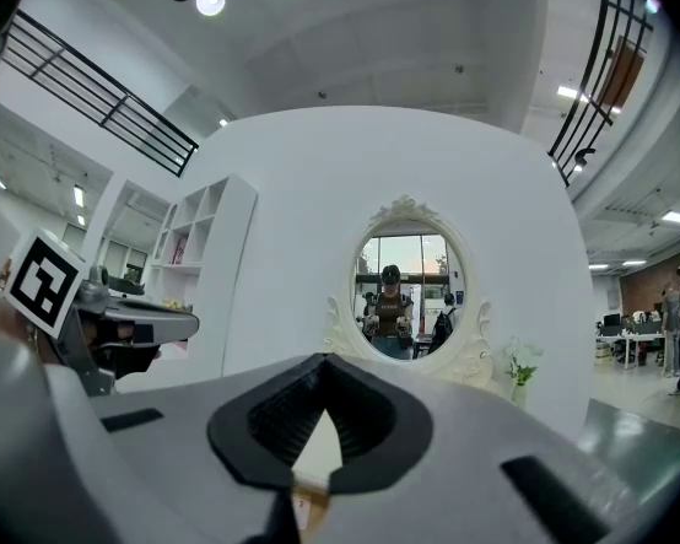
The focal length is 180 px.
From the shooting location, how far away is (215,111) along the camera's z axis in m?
2.89

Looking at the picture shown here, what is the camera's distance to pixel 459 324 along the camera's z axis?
605 mm

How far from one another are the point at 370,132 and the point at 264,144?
1.04m

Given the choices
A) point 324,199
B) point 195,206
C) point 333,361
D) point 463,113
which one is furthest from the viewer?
point 463,113

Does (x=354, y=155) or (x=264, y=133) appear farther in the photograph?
(x=264, y=133)

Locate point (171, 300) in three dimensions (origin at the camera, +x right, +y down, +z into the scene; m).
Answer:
(-1.089, 0.198, 0.924)

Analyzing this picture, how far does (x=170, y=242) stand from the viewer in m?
1.17

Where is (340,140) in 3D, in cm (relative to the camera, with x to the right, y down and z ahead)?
(1.5, -87.1, 106.3)

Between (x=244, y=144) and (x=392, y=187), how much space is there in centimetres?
176.5

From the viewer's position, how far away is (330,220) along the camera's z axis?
92.5cm

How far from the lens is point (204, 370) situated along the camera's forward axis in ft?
2.73

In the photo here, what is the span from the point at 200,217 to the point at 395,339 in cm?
141.3

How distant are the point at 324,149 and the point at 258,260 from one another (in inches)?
33.94

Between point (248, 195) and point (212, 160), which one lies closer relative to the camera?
point (248, 195)

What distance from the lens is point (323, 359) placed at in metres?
0.10

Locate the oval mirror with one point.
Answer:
(408, 280)

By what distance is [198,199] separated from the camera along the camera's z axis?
50.15 inches

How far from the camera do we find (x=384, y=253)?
2.619 feet
